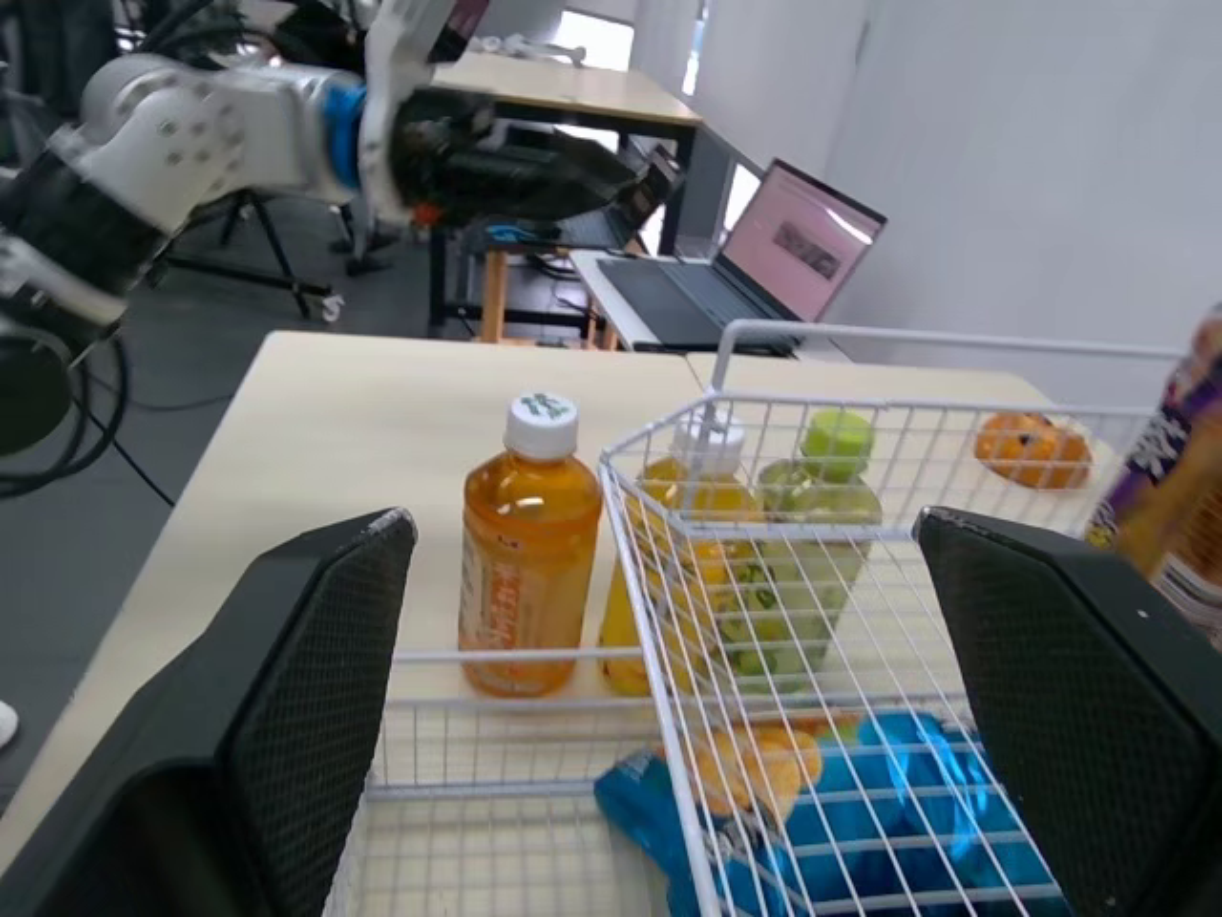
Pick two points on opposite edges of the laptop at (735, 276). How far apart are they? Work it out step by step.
Actual span ~ 35.3 cm
Edge pixels: (649, 327), (860, 203)
Span in pixels = sqrt((860 - 649)**2 + (327 - 203)**2) = 245 px
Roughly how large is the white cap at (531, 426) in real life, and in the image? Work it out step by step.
Actual span ~ 3.1 cm
Edge pixels: (506, 426), (577, 426)
Span in pixels = 577 - 506 = 71 px
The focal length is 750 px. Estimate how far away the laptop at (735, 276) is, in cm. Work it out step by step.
Depth = focal length * actual span / span in pixels = 750 * 35.3 / 245 = 108.1 cm
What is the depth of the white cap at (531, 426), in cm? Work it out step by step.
Depth = focal length * actual span / span in pixels = 750 * 3.1 / 71 = 32.7 cm
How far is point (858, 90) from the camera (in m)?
1.20
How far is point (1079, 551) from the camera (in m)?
0.08
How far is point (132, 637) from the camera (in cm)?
39.0
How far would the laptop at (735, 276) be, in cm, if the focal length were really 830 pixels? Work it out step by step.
Depth = focal length * actual span / span in pixels = 830 * 35.3 / 245 = 119.6 cm
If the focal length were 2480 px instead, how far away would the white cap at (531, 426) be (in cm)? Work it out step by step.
Depth = focal length * actual span / span in pixels = 2480 * 3.1 / 71 = 108.3 cm
